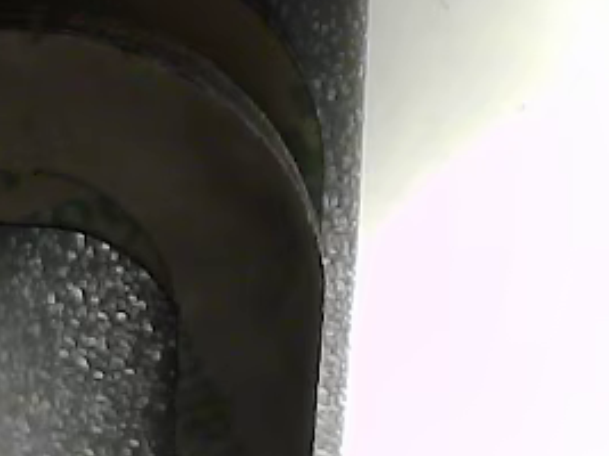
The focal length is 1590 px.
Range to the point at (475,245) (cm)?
about 15.6 centimeters
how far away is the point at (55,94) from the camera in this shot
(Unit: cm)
about 10.8 centimeters
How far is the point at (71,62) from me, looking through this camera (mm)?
about 107 millimeters
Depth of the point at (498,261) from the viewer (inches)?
about 6.2 inches
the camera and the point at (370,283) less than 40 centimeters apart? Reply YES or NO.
YES
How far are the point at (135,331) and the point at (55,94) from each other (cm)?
about 5.2 centimeters
